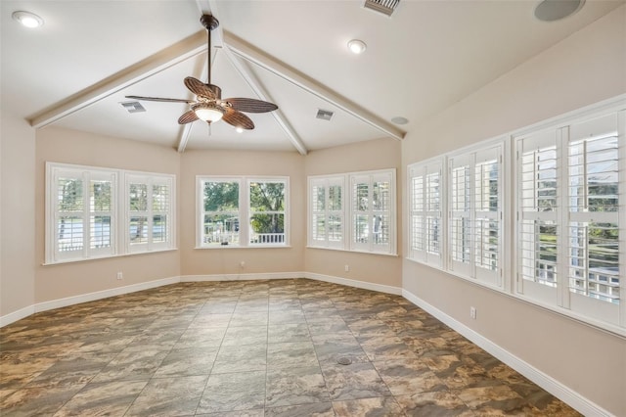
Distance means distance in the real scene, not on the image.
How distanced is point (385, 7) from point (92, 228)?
552 cm

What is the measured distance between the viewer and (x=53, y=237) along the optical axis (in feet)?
14.5

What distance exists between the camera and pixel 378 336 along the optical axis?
11.2 ft

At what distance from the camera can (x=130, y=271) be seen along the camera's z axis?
17.4ft

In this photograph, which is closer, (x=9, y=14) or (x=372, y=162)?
(x=9, y=14)

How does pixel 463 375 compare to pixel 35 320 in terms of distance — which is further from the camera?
pixel 35 320

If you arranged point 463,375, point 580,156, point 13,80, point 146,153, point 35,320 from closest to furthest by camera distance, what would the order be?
1. point 580,156
2. point 463,375
3. point 13,80
4. point 35,320
5. point 146,153

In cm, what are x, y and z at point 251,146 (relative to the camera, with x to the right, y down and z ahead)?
(-132, -135, 603)

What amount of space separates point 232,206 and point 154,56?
343 cm

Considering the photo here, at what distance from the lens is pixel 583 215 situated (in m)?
2.12

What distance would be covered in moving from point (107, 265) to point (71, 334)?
1.73 metres

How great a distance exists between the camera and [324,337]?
3416 mm

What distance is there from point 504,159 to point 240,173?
4.90m

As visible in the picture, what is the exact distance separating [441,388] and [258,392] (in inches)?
62.5

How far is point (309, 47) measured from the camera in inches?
120

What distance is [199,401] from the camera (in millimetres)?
2271

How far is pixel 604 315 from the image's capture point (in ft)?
6.53

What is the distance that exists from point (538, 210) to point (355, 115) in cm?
271

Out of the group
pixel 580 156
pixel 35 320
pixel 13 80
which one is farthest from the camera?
pixel 35 320

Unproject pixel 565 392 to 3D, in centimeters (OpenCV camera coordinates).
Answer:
(204, 148, 225)

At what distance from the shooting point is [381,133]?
5109 mm

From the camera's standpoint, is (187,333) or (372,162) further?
(372,162)

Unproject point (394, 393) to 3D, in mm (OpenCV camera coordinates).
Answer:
(694, 1566, 2365)
